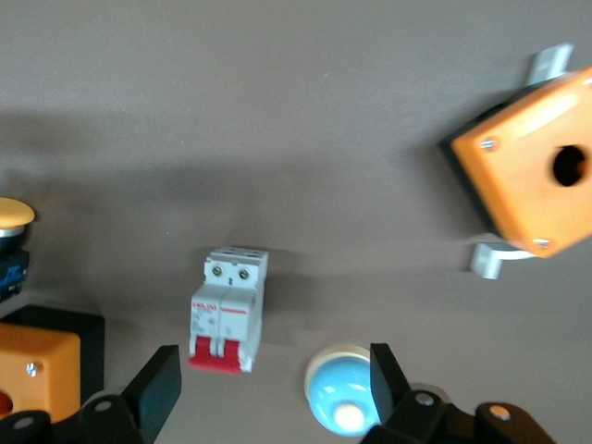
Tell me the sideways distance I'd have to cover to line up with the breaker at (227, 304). Looks like 32 millimetres to the left.
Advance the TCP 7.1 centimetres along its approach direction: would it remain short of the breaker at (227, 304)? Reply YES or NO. NO
